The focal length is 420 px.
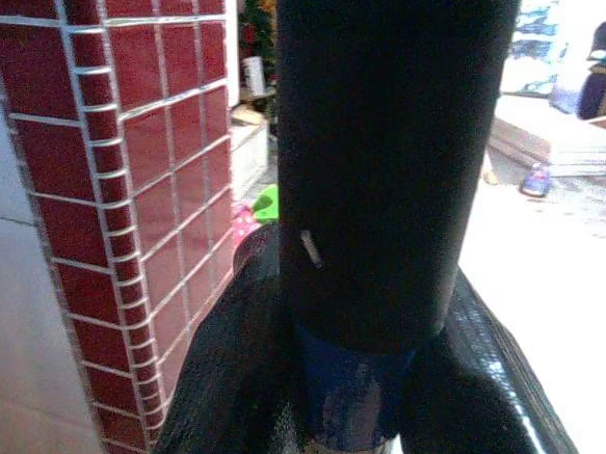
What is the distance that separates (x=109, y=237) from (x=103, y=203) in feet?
0.075

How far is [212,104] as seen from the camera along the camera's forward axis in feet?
1.056

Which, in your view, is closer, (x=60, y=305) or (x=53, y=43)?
(x=53, y=43)

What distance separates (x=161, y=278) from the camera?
0.294 m

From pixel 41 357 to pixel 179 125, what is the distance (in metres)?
0.220

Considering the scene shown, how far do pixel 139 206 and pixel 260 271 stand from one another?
20.7 cm

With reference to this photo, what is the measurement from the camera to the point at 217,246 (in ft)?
1.255

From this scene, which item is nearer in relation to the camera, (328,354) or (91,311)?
(328,354)

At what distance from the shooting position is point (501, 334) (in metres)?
0.061

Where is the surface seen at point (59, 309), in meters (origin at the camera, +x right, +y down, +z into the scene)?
(-0.169, 0.057, 0.292)

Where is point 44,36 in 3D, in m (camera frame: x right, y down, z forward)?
(-0.119, -0.088, 0.191)

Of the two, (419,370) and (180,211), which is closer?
(419,370)

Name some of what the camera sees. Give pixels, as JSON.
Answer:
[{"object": "broom", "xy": [392, 160]}]

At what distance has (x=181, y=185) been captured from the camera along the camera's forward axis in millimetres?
299

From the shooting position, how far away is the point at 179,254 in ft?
1.029

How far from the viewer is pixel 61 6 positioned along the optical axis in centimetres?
18.4

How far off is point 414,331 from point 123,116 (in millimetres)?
212

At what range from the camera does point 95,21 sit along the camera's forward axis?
0.631 feet
